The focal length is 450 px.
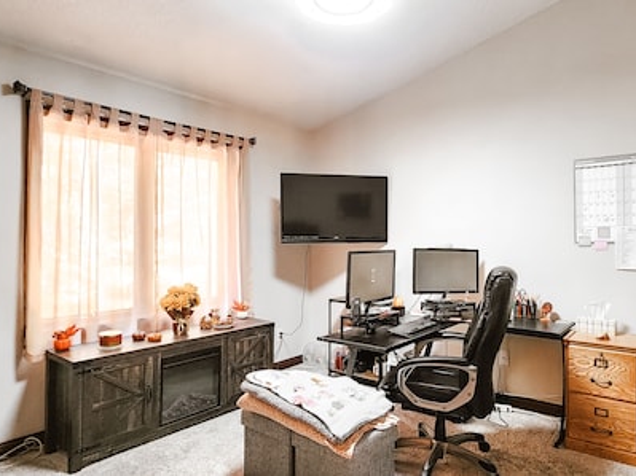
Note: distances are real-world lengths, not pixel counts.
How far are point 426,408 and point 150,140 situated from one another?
2632 millimetres

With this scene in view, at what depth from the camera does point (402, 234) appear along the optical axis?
400 centimetres

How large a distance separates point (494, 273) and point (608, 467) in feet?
4.51

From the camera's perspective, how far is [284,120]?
440 centimetres

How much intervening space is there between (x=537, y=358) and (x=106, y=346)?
9.84ft

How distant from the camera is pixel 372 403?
7.35ft

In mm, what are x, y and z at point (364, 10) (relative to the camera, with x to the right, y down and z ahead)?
(307, -1467, 2857)

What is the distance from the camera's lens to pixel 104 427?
276 centimetres

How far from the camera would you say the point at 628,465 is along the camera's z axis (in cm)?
243

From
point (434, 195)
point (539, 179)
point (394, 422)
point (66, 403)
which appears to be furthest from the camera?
point (434, 195)

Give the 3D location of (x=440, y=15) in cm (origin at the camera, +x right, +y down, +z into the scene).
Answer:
(87, -156, 305)

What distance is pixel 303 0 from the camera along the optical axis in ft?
9.02

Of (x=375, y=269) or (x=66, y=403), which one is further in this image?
(x=375, y=269)

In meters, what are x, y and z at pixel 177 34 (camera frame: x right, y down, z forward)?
(-0.88, -1.30, 2.94)

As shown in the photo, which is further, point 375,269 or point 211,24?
point 375,269

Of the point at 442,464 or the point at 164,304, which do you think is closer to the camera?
the point at 442,464

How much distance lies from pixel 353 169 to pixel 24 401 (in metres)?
3.08

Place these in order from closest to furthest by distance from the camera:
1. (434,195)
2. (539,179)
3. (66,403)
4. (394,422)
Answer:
(394,422) → (66,403) → (539,179) → (434,195)

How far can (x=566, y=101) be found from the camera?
310cm

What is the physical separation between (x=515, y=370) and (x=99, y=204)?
3.24 metres

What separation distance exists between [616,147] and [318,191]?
7.61ft

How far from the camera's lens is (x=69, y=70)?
3.06m

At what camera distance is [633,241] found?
282cm
